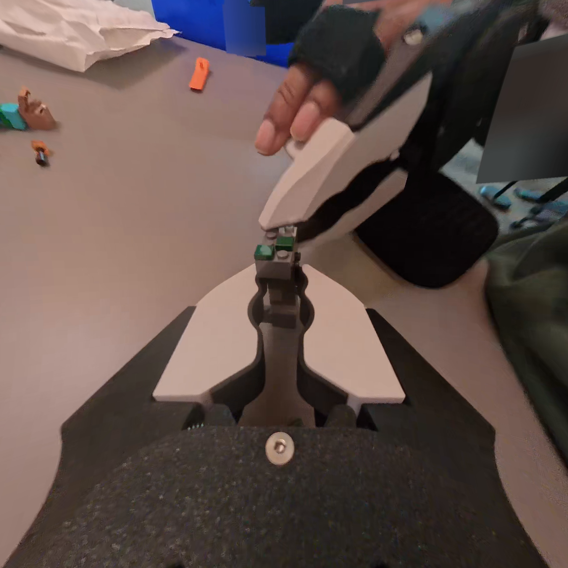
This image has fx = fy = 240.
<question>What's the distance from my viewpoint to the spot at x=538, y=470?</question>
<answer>0.166 meters</answer>
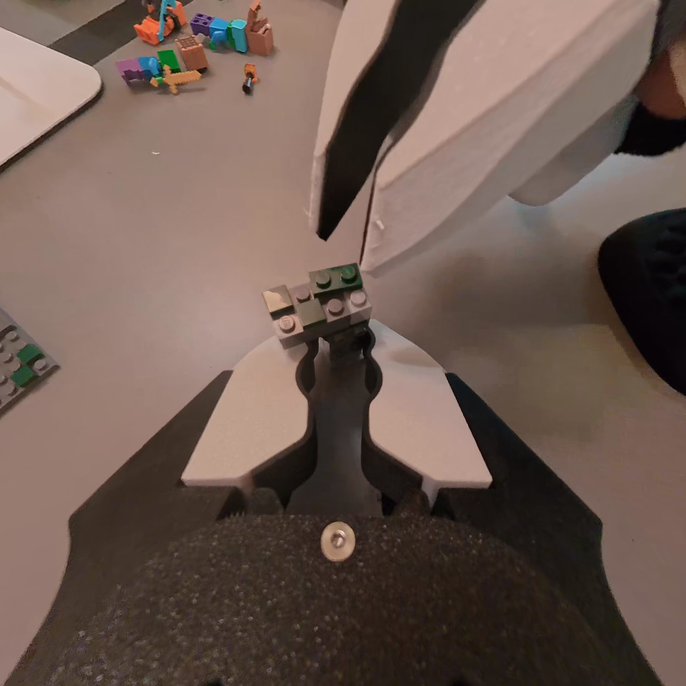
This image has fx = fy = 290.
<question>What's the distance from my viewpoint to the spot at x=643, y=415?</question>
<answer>0.154 meters</answer>
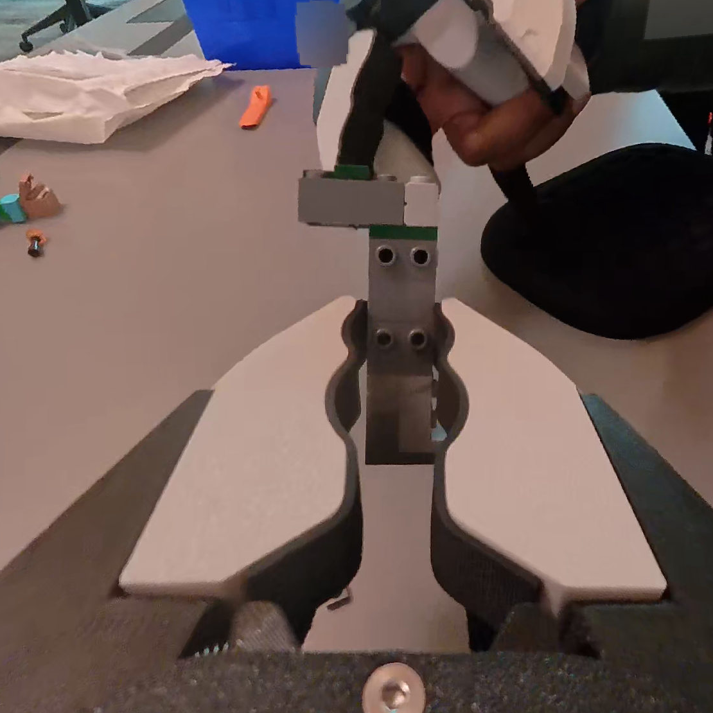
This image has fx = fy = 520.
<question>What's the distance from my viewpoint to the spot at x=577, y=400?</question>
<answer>0.090 meters</answer>
